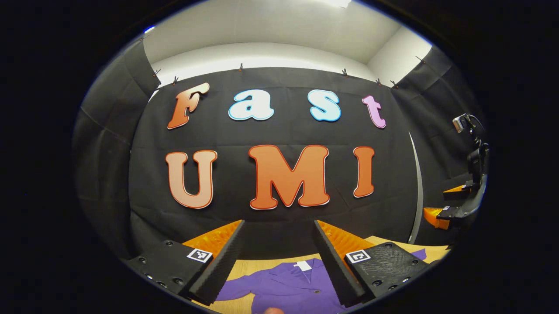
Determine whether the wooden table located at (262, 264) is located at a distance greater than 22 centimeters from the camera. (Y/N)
Y

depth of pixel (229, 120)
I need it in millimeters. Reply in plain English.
Seen from the camera, pixel (229, 120) lies at a depth of 665 millimeters.

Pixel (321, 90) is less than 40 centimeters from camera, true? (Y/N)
N

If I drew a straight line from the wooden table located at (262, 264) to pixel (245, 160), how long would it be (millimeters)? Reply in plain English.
Pixel (245, 160) lies at a distance from the wooden table located at (262, 264) of about 648 millimeters.

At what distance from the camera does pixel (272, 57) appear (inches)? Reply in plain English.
The camera sees pixel (272, 57) at a depth of 36.4 inches.

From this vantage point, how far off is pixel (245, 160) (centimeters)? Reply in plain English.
The distance from the camera to pixel (245, 160) is 61.9 centimeters.

